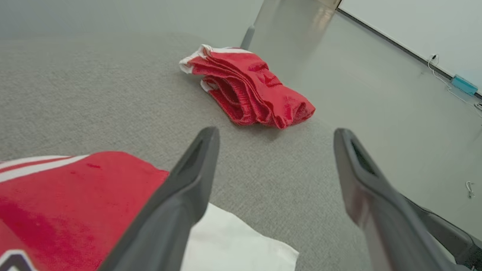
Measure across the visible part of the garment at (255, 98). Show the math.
Physical span ≈ 15.4 cm
Endpoints: (199, 48), (287, 126)
Apparent span = √((287 − 199)² + (126 − 48)²) = 118 px
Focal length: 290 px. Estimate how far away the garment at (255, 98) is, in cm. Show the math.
Depth = focal length × physical span ÷ apparent span = 290 × 15.4 ÷ 118 = 37.8 cm
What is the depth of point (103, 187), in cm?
18.1
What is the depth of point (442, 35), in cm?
313.1
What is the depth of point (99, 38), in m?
0.405
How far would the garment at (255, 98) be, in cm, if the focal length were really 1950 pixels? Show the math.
Depth = focal length × physical span ÷ apparent span = 1950 × 15.4 ÷ 118 = 254.5 cm
